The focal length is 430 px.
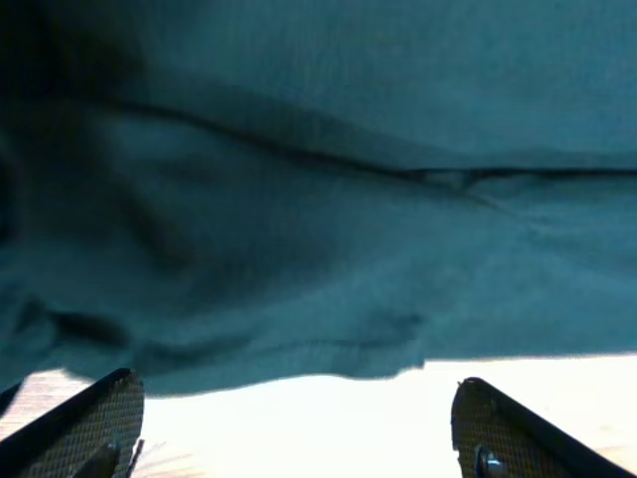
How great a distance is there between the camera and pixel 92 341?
17.6 cm

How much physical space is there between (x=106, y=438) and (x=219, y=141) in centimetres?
9.5

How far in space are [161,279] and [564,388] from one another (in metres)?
0.241

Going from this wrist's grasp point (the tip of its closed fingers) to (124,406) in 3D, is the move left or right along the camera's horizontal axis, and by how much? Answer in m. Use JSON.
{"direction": "left", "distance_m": 0.035}

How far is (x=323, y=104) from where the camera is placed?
0.463 feet

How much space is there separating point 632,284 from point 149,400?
242 mm

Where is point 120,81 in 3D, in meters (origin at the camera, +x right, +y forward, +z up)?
(-0.060, 0.127, 0.047)

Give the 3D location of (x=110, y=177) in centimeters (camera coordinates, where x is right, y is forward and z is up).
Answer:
(-7.0, 14.2, 2.1)

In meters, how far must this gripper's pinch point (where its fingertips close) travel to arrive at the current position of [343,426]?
0.169

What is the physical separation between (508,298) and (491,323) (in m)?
0.017

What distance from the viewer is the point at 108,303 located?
16.3 centimetres

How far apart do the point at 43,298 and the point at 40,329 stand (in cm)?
1.7

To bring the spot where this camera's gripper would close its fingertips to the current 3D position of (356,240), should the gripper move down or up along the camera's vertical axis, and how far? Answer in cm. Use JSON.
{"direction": "up", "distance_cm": 3.3}

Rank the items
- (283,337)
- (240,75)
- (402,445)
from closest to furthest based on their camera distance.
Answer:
(240,75)
(283,337)
(402,445)

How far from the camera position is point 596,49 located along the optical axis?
146 mm

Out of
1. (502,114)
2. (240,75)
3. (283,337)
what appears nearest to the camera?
(240,75)

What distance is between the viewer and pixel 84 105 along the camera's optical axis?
128 millimetres

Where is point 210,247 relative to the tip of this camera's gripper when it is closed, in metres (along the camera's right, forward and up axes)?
(-0.036, 0.066, 0.031)

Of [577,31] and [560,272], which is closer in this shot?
[577,31]

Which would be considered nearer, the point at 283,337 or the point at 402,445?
the point at 283,337

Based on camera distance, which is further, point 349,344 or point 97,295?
point 349,344

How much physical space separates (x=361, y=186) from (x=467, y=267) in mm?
66

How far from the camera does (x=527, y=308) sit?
8.32 inches

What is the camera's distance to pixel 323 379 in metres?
0.220

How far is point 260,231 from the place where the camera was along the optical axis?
0.527ft

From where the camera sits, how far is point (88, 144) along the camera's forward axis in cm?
13.4

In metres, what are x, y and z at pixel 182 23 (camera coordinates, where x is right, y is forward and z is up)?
(-0.039, 0.121, 0.061)
